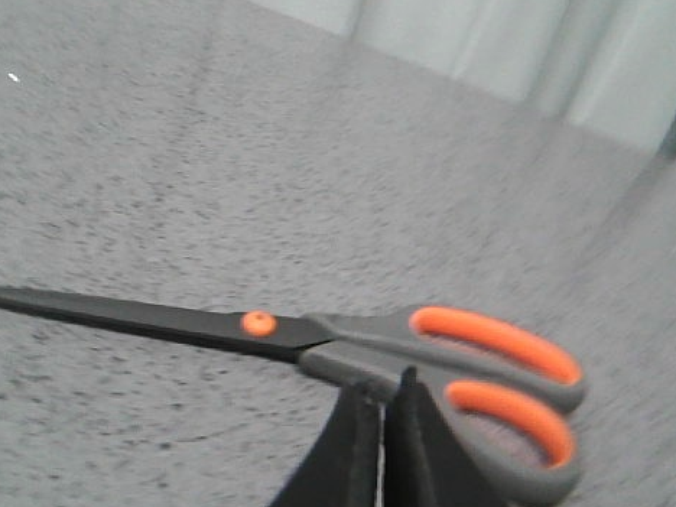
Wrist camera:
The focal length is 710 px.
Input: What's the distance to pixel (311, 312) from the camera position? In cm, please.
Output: about 25.5 cm
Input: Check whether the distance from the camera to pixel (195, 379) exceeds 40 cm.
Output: no
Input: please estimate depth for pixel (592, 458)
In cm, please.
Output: about 24.1 cm
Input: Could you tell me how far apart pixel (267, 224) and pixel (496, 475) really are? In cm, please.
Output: about 13.7 cm
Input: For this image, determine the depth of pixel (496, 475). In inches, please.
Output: about 8.2 in
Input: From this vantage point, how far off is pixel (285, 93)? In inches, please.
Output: about 16.7 in
